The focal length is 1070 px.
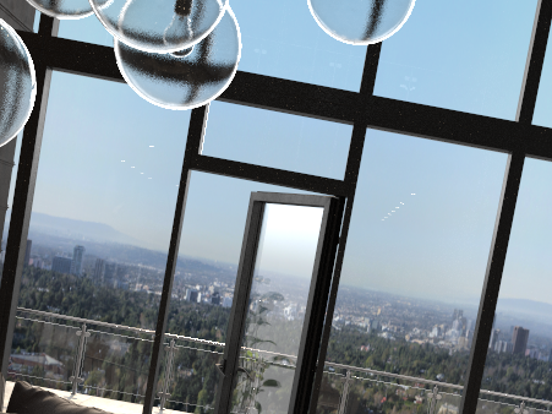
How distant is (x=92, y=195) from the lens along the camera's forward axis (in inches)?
234

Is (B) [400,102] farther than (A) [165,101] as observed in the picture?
Yes

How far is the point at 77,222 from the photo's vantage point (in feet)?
19.5

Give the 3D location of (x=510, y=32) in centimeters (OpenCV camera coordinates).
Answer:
(126, -92, 592)

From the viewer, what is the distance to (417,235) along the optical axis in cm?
587

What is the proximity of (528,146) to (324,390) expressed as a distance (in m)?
1.70

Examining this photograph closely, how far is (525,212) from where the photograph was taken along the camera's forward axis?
585 cm

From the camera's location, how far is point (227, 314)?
917 inches

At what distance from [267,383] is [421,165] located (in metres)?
1.51

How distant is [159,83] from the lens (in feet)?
6.69

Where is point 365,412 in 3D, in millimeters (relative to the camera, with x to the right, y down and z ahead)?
(491, 1123, 5810)

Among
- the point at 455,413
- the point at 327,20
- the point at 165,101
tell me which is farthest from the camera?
the point at 455,413

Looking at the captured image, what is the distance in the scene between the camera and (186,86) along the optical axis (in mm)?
2039

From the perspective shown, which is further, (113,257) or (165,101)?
(113,257)

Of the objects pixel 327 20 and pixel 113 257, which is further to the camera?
pixel 113 257

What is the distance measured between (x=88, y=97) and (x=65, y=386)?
156 centimetres

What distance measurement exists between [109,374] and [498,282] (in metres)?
2.18

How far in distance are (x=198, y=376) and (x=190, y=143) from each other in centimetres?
501

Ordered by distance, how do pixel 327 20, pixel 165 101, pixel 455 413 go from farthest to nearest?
pixel 455 413
pixel 327 20
pixel 165 101

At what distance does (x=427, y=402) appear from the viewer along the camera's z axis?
5.80 meters

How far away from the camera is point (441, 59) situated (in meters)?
5.92

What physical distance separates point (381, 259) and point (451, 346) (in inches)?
24.1

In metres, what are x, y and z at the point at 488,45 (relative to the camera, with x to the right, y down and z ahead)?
(1.14, -0.85, 5.92)
